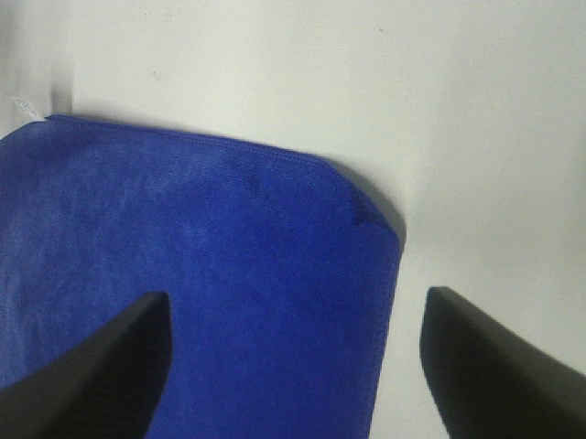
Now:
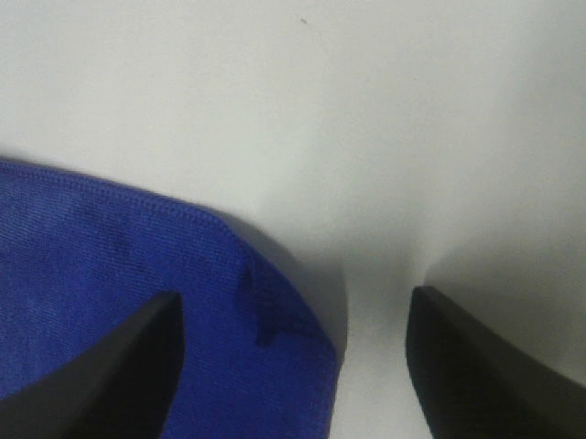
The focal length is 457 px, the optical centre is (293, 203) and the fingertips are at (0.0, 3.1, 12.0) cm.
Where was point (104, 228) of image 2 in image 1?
[242, 171]
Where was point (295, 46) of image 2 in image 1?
[375, 46]
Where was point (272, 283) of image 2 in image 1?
[357, 198]
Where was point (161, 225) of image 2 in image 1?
[281, 167]
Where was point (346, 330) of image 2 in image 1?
[402, 222]
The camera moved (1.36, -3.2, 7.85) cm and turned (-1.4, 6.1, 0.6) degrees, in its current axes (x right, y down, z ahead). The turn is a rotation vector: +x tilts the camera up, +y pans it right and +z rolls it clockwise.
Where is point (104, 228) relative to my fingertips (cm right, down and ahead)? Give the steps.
Same point in image 1: (242, 171)
Lens distortion: small
Without the rotation = (242, 171) rotated by (1.4, -6.1, -0.6) degrees = (191, 160)
Disparity in x = 191 - 104 = 87 px
Pixels from centre = 191 - 293 = -102 px
Depth = (focal length · move right - pixels from centre · move ahead) / disparity = (457 · 1.36 - (-102) · 7.85) / 87 = (621.52 - (-800.7)) / 87 = 1422.22 / 87 = 16.3 cm
Right of the camera = (x - centre x) · depth / focal length = (104 - 293) · 16.3 / 457 = -6.7 cm
Down from the camera = (y - centre y) · depth / focal length = (228 - 203) · 16.3 / 457 = 0.9 cm
Offset = (right, down, depth) - fingertips = (-6.7, 0.9, 16.3) - (0.0, 3.1, 12.0) = (-6.7, -2.2, 4.3) cm
Would closing now pinch that exact spot? no
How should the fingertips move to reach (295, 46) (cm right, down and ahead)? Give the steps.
Same point in image 1: (375, 46)
Lens distortion: small
Without the rotation = (375, 46) rotated by (1.4, -6.1, -0.6) degrees = (324, 35)
Disparity in x = 324 - 295 = 29 px
Pixels from centre = 324 - 293 = 31 px
Depth = (focal length · move right - pixels from centre · move ahead) / disparity = (457 · 1.36 - 31 · 7.85) / 29 = (621.52 - 243.35) / 29 = 378.17 / 29 = 13.0 cm
Right of the camera = (x - centre x) · depth / focal length = (295 - 293) · 13.0 / 457 = 0.1 cm
Down from the camera = (y - centre y) · depth / focal length = (46 - 203) · 13.0 / 457 = -4.5 cm
Offset = (right, down, depth) - fingertips = (0.1, -4.5, 13.0) - (0.0, 3.1, 12.0) = (0.1, -7.6, 1.0) cm
Would closing now pinch that exact spot? no
